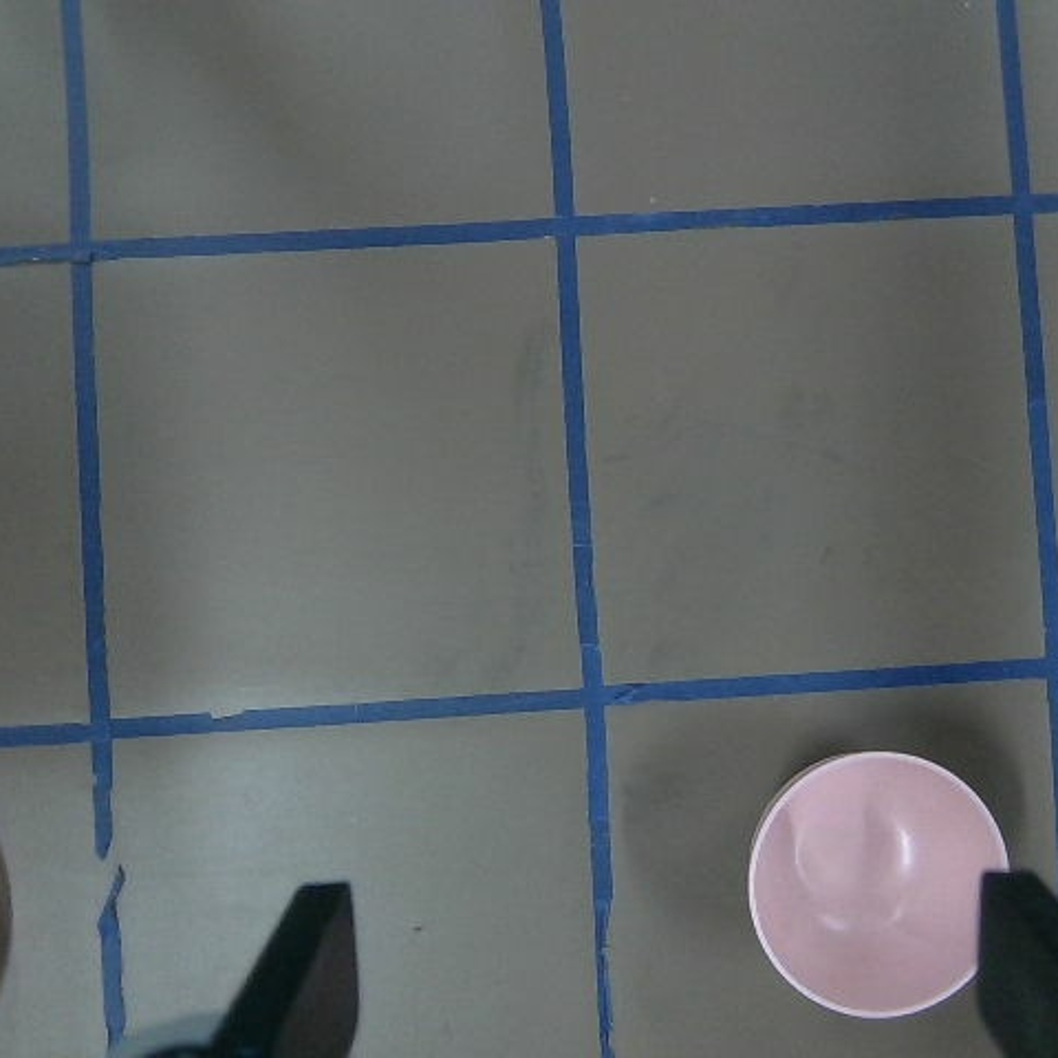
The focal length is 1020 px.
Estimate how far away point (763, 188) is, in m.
0.517
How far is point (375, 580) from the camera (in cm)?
50.7
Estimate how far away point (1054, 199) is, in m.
0.521
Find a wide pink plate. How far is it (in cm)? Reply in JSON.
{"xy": [876, 847], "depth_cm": 50.7}
